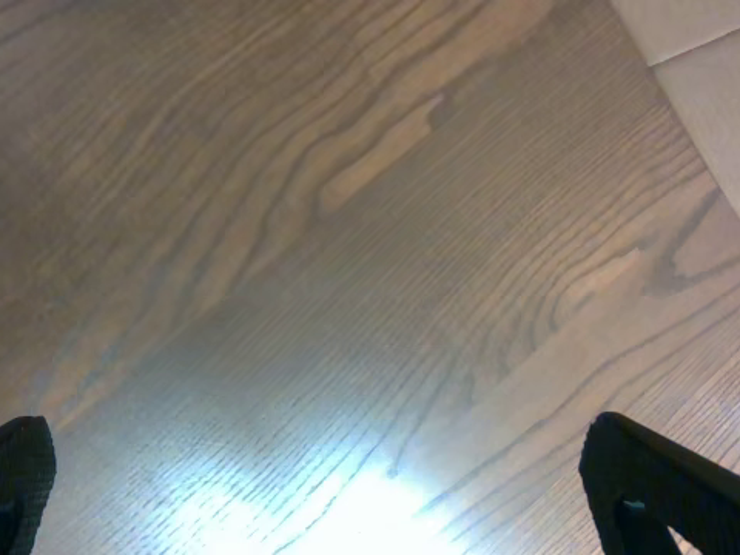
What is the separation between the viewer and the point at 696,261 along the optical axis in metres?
0.434

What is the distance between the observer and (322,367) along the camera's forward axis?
349mm

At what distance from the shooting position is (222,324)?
12.89 inches

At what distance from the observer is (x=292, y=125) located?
33.2 centimetres

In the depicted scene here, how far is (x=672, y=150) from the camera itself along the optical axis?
0.421 m

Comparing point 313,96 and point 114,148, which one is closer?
point 114,148

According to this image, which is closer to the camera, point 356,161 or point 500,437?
point 356,161

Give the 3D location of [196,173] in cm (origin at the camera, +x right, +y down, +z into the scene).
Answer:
(-11.3, -6.8, 31.6)

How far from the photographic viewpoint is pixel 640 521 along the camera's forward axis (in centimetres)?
8.0

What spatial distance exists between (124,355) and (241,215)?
119 millimetres

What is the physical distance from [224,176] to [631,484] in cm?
29.4

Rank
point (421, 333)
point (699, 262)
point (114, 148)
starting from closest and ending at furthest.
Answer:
point (114, 148), point (421, 333), point (699, 262)

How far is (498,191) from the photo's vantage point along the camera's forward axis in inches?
14.94

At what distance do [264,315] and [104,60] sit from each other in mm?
191

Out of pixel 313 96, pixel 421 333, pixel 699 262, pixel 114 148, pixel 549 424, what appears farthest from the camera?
pixel 699 262

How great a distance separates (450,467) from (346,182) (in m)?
0.225

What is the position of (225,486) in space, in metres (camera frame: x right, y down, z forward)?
(-0.099, 0.144, 0.334)

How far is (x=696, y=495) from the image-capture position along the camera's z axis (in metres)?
0.067

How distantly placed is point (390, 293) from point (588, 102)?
212 millimetres

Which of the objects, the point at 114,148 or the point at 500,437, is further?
the point at 500,437

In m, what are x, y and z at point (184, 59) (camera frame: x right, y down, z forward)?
(-0.120, -0.140, 0.310)

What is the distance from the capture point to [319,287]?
0.345m
